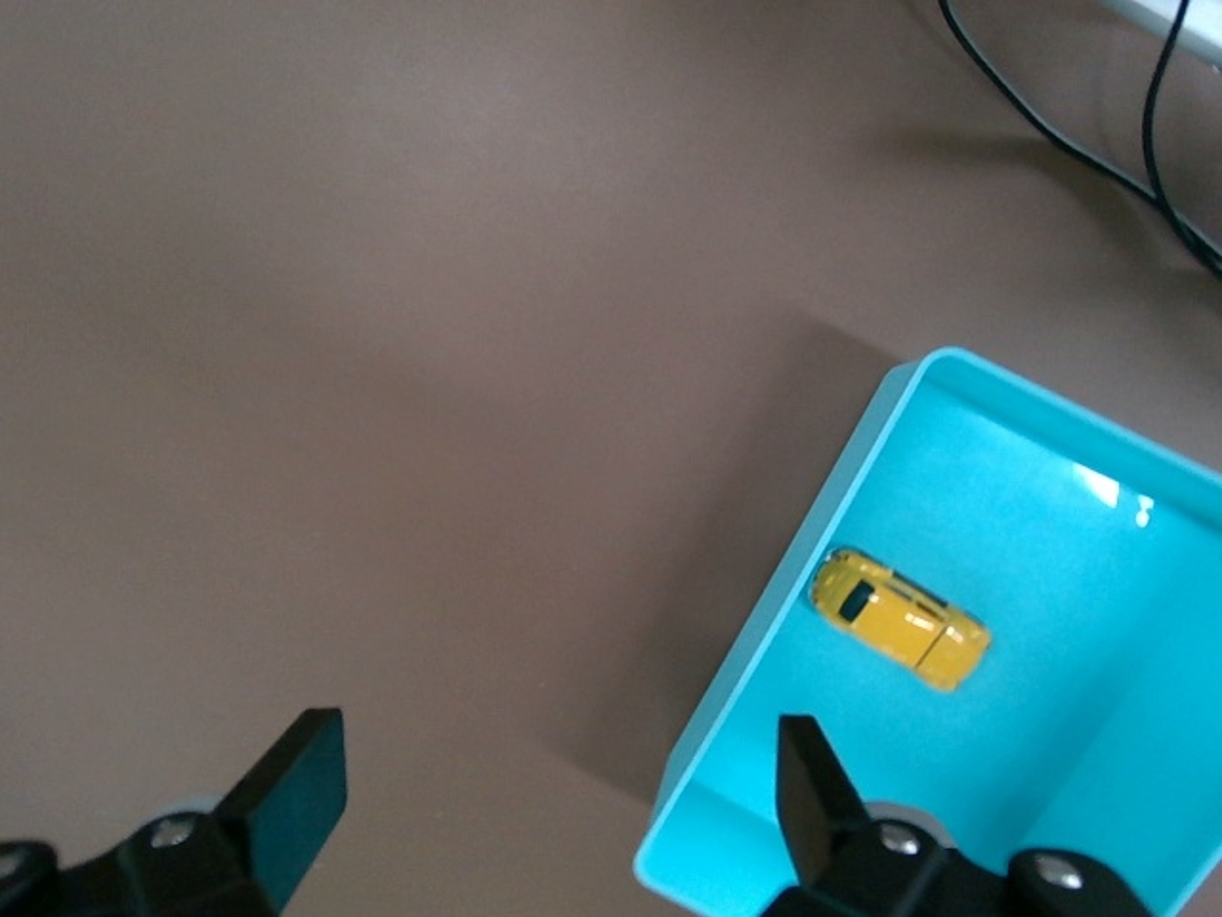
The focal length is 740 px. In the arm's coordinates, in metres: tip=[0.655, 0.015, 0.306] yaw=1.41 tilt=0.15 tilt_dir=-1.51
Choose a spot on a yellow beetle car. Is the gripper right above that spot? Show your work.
Yellow beetle car: pixel (860, 593)
Where the gripper would land: (664, 484)
Error right in the picture ≈ 0.114 m
Error up in the picture ≈ -0.055 m
Picture right, in the arm's axes = (cos(yaw), sin(yaw)) = (cos(1.41), sin(1.41)) = (0.160, 0.987)
Picture up, in the arm's axes = (-sin(yaw), cos(yaw)) = (-0.987, 0.160)
Move = error right · picture right + error up · picture up = 0.114 · (0.160, 0.987) + (-0.055) · (-0.987, 0.160) = (0.073, 0.104) m
Target = tip + move = (0.655, 0.015) + (0.073, 0.104) = (0.728, 0.119) m
Length of the move = √(0.073² + 0.104²) = 0.127 m
Lined up (within 0.02 m)? 0.127 ≥ 0.02, so no
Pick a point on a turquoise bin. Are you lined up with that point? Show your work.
Turquoise bin: pixel (1028, 511)
Where the gripper would land: (664, 484)
Error right in the picture ≈ 0.216 m
Error up in the picture ≈ -0.014 m
Picture right, in the arm's axes = (cos(yaw), sin(yaw)) = (cos(1.41), sin(1.41)) = (0.160, 0.987)
Picture up, in the arm's axes = (-sin(yaw), cos(yaw)) = (-0.987, 0.160)
Move = error right · picture right + error up · picture up = 0.216 · (0.160, 0.987) + (-0.014) · (-0.987, 0.160) = (0.048, 0.211) m
Target = tip + move = (0.655, 0.015) + (0.048, 0.211) = (0.703, 0.226) m
Length of the move = √(0.048² + 0.211²) = 0.216 m
Lined up (within 0.02 m)? 0.216 ≥ 0.02, so no
